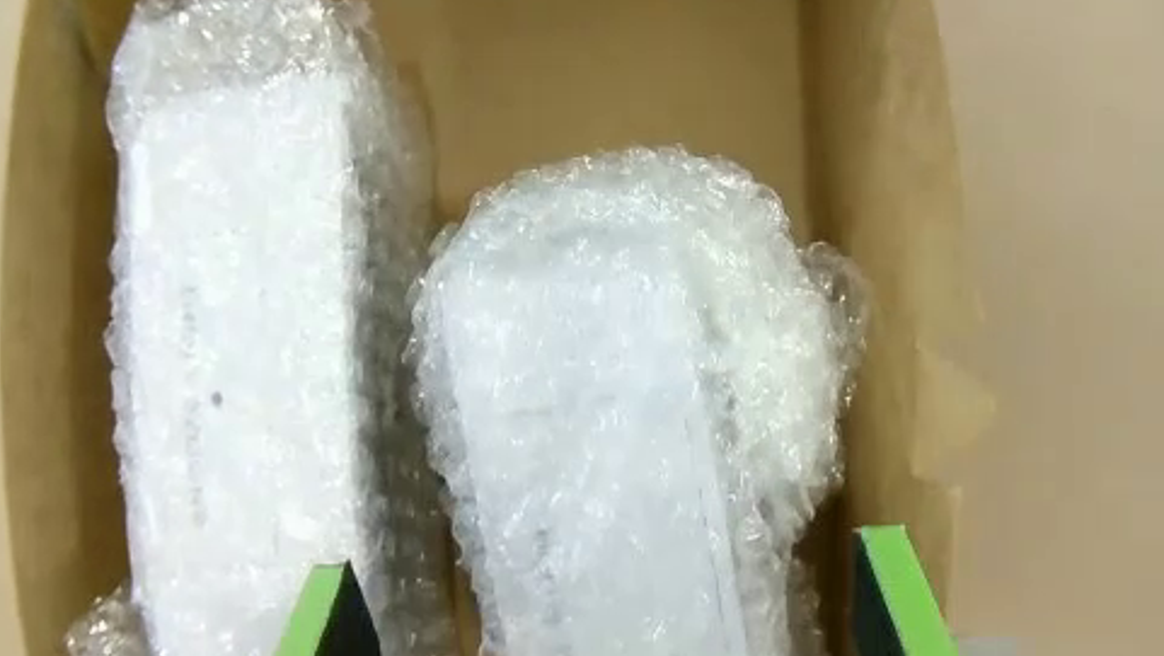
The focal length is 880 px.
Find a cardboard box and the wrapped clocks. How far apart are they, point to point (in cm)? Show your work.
Cardboard box: pixel (882, 163), depth ~ 17.4 cm
Wrapped clocks: pixel (627, 528), depth ~ 14.9 cm
Offset across the image ~ 8.7 cm
Depth offset = 17.4 - 14.9 = 2.5 cm
Total distance = sqrt(offset across the image**2 + depth offset**2) = sqrt(8.7**2 + 2.5**2) = 9.1 cm
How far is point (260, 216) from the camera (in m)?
0.16
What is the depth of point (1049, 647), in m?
0.23
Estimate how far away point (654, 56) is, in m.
0.24
